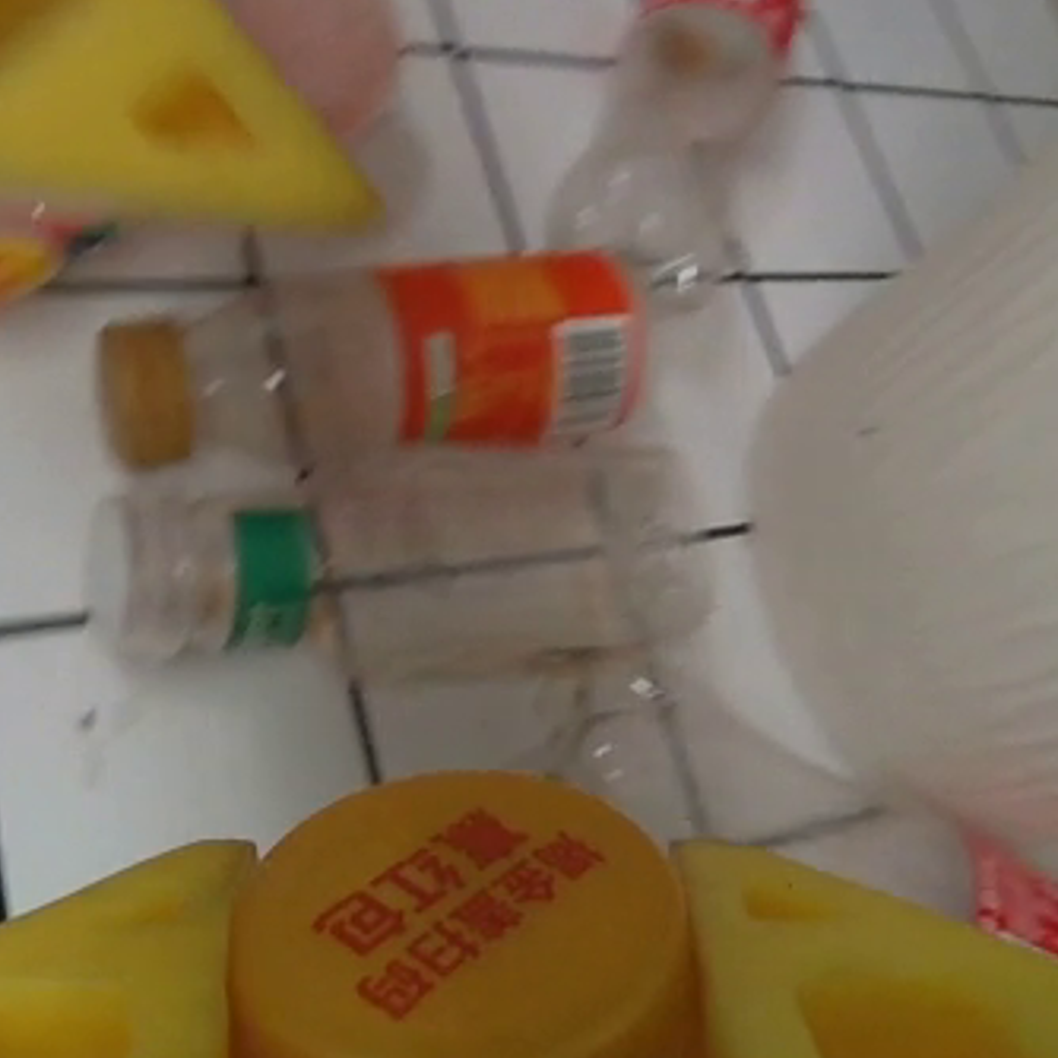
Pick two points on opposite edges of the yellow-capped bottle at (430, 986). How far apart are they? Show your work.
Real size ≈ 2.8 cm
Opposite edges: (229, 986), (698, 986)
Size in pixels = 698 - 229 = 469 px
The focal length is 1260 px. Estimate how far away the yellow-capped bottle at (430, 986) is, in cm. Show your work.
Distance = focal length × real size / size in pixels = 1260 × 2.8 / 469 = 7.5 cm
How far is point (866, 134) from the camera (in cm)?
55.7
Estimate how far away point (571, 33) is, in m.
0.503
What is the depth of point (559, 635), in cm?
37.9
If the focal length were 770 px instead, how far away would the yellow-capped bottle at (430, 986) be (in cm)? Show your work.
Distance = focal length × real size / size in pixels = 770 × 2.8 / 469 = 4.6 cm
